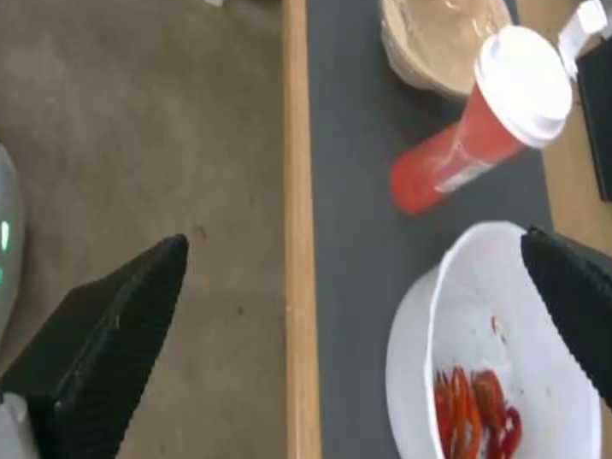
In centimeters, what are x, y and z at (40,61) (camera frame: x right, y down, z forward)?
(-70.0, -33.4, 109.4)

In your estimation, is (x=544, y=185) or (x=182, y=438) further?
(x=182, y=438)

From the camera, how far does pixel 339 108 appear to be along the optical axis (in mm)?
473

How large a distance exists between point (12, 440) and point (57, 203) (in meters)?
1.15

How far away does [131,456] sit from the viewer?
1022 mm

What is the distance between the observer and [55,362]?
0.262ft

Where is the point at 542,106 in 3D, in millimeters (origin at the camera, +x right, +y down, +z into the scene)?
(187, -73, 317)

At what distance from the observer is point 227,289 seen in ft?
3.90

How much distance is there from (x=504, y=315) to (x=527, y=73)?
0.26 m

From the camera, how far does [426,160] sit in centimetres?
41.1

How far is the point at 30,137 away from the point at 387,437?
1054mm

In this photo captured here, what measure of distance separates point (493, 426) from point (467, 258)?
140mm

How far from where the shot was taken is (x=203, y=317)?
3.776ft

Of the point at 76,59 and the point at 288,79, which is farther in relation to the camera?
the point at 76,59

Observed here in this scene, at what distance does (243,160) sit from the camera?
1277 mm

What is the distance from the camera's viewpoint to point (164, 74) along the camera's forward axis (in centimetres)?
122.7

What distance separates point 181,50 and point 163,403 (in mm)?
764

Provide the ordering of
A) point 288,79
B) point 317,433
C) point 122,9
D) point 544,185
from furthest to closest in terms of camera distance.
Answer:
1. point 122,9
2. point 544,185
3. point 288,79
4. point 317,433

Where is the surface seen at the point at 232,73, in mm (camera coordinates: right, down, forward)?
(-233, -375, 1315)

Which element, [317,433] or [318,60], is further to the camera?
[318,60]

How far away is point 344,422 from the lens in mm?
408

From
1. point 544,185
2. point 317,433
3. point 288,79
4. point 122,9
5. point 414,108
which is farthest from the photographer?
point 122,9

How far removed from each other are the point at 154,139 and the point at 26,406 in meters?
1.19
